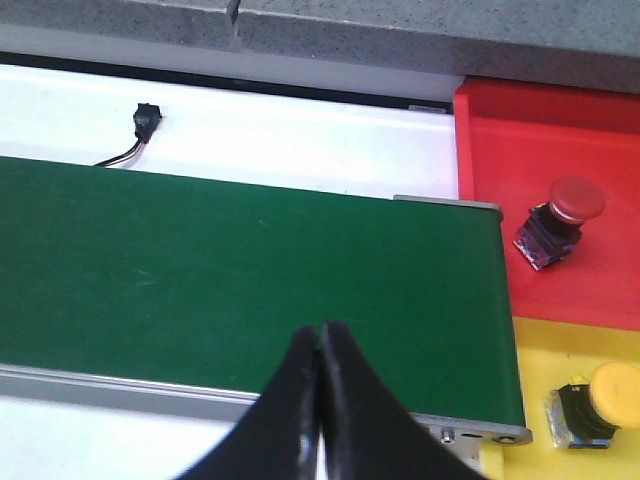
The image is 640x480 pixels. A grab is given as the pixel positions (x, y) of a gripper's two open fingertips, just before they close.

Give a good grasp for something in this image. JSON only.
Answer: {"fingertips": [[523, 198], [597, 243]]}

